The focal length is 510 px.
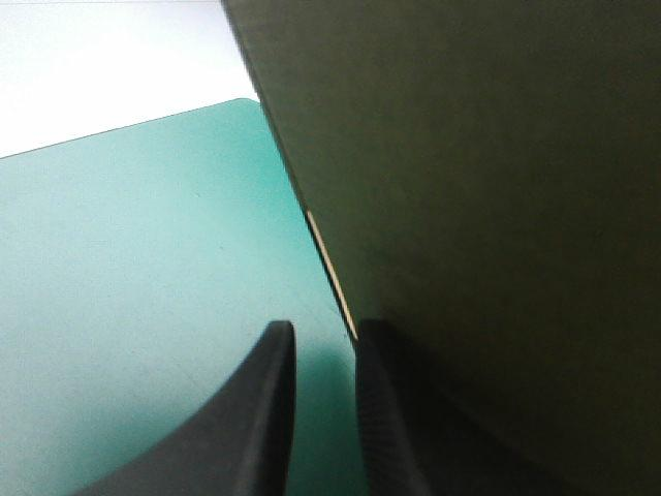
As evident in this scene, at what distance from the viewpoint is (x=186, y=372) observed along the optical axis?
45.0 centimetres

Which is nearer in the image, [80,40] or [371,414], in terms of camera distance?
[371,414]

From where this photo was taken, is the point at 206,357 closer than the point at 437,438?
No

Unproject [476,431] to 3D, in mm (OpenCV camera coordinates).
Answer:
(21, 30, 73)

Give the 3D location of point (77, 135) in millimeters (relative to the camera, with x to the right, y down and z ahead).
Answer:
(-309, -108, 641)

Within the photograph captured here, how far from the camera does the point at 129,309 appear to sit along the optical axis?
471mm

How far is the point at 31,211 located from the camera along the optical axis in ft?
1.655

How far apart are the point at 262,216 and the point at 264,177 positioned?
94 millimetres

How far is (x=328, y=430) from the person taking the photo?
47.6cm

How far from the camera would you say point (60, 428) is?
37.0 centimetres

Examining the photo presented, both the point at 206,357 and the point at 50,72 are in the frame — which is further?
the point at 50,72

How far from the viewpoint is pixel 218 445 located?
70 millimetres

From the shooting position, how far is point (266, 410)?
0.080 meters

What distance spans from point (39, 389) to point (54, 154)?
29.6cm

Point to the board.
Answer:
(496, 207)

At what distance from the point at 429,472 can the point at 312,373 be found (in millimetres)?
471

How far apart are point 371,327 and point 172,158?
618 mm

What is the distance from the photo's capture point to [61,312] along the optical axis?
43.8 cm
